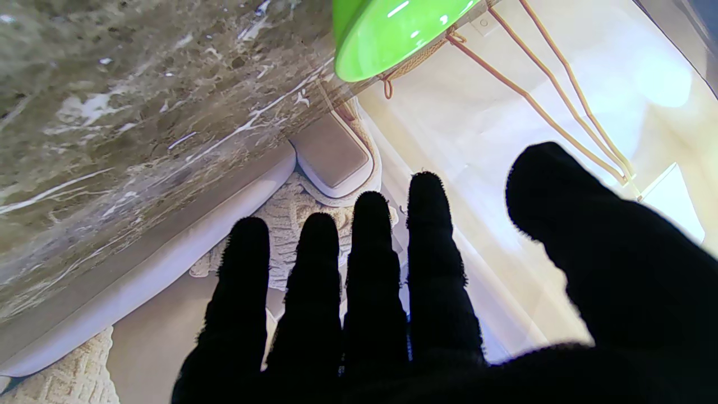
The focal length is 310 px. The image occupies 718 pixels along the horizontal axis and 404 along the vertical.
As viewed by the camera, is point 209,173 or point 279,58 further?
point 209,173

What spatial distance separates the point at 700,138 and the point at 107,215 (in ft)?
3.26

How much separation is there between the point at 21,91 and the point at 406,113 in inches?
17.90

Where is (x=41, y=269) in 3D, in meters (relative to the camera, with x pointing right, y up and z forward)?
(-0.352, -0.078, 0.332)

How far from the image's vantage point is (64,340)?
1.543 ft

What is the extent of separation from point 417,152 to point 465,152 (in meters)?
0.08

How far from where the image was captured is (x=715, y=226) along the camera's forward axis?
1.911 ft

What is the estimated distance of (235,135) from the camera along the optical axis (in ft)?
1.07

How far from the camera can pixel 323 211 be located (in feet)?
1.56

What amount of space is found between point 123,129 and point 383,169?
349 millimetres

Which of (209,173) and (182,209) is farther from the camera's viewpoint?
(182,209)

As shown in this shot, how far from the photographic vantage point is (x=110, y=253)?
1.444ft

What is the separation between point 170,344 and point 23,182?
355 mm

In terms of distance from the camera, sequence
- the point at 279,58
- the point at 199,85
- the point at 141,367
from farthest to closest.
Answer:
the point at 141,367 → the point at 279,58 → the point at 199,85

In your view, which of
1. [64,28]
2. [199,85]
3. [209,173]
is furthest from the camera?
[209,173]

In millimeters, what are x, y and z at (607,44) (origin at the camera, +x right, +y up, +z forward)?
(491, 306, 599)

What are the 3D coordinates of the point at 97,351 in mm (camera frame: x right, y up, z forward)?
(-427, -249, 490)

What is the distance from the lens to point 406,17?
20.9cm

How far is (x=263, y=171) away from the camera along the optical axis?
18.47 inches

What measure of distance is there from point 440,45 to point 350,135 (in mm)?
245

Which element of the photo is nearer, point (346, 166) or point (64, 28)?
point (64, 28)

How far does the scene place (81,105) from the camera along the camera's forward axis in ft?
0.49

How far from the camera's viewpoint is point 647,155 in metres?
0.58
